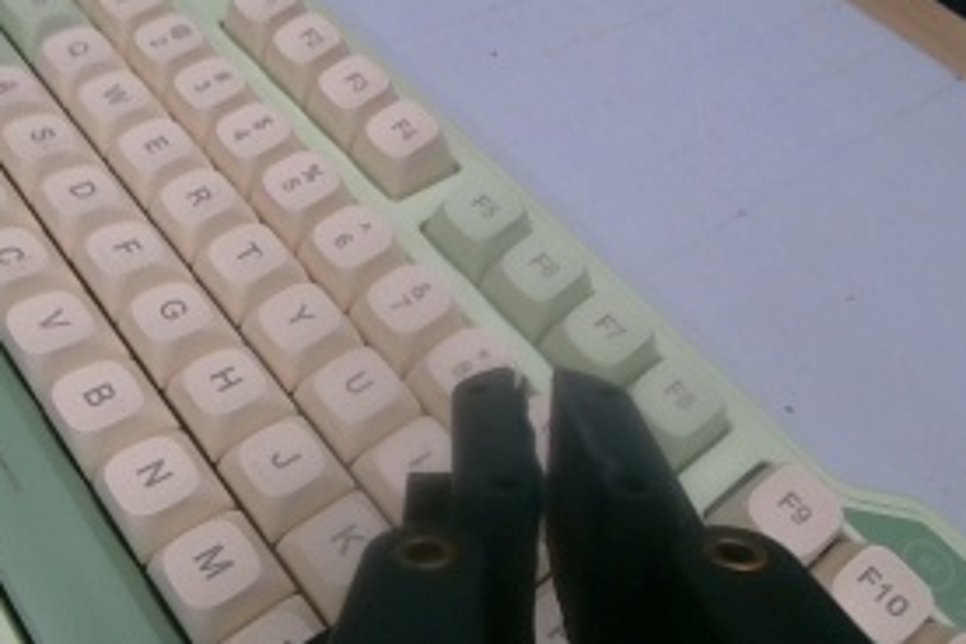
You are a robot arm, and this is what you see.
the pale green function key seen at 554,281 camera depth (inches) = 6.0
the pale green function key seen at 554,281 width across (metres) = 0.017
